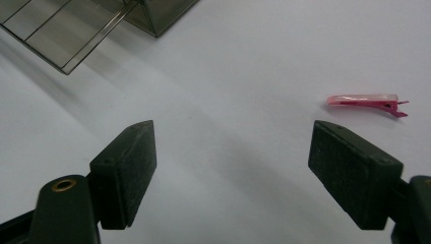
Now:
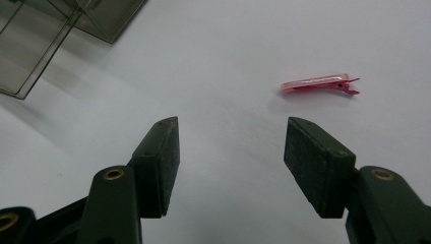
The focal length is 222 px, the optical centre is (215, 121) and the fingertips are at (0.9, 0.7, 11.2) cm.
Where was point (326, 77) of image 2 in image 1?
[373, 95]
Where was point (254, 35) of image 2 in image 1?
[301, 47]
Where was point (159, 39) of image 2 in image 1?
[204, 39]
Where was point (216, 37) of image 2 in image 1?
[262, 44]
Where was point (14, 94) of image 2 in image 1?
[60, 67]
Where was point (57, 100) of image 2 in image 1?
[94, 84]
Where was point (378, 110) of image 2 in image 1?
[427, 135]
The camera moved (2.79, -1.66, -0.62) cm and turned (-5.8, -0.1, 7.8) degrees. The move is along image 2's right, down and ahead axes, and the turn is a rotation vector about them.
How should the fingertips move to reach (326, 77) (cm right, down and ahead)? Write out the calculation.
Match in image 1: (373, 95)
Lens distortion: small
With the camera's turn undone = (373, 95) rotated by (5.8, 0.1, -7.8) degrees = (370, 50)
Parallax in x = 370 - 326 = 44 px
Pixels from centre = 370 - 215 = 155 px
Depth = (focal length * move right - pixels from centre * move ahead) / parallax = (222 * 2.79 - 155 * (-0.62)) / 44 = (619.38 - (-96.1)) / 44 = 715.48 / 44 = 16.3 cm
Right of the camera = (x - centre x) * depth / focal length = (326 - 215) * 16.3 / 222 = 8.2 cm
Down from the camera = (y - centre y) * depth / focal length = (77 - 121) * 16.3 / 222 = -3.2 cm
From the fingertips = (right, down, depth) - fingertips = (8.2, -3.2, 16.3) - (0.9, 0.7, 11.2) = (7.3, -3.9, 5.1) cm
If I closed now, would that point be between the fingertips? no
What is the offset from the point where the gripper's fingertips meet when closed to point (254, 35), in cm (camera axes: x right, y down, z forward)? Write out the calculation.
Match in image 1: (301, 47)
Lens distortion: small
With the camera's turn undone = (301, 47) rotated by (5.8, 0.1, -7.8) degrees = (292, 9)
Parallax in x = 292 - 254 = 38 px
Pixels from centre = 292 - 215 = 77 px
Depth = (focal length * move right - pixels from centre * move ahead) / parallax = (222 * 2.79 - 77 * (-0.62)) / 38 = (619.38 - (-47.74)) / 38 = 667.12 / 38 = 17.6 cm
Right of the camera = (x - centre x) * depth / focal length = (254 - 215) * 17.6 / 222 = 3.1 cm
Down from the camera = (y - centre y) * depth / focal length = (35 - 121) * 17.6 / 222 = -6.8 cm
From the fingertips = (right, down, depth) - fingertips = (3.1, -6.8, 17.6) - (0.9, 0.7, 11.2) = (2.2, -7.5, 6.4) cm
If I closed now, would that point be between the fingertips? no
